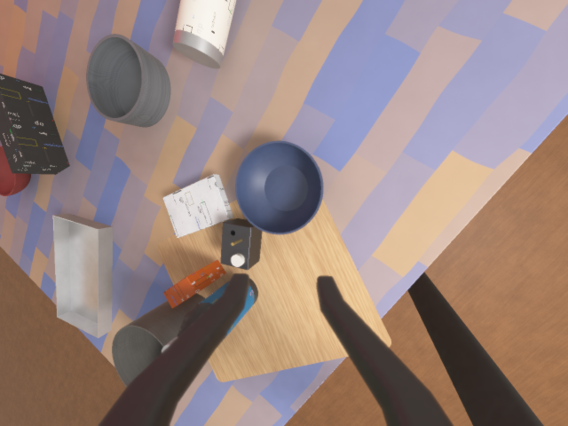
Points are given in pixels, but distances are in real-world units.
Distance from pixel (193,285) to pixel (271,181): 19 centimetres
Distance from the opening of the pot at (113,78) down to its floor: 5 centimetres
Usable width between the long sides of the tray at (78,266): 14 centimetres
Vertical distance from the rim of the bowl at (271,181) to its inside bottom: 4 centimetres
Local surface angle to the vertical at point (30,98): 0°
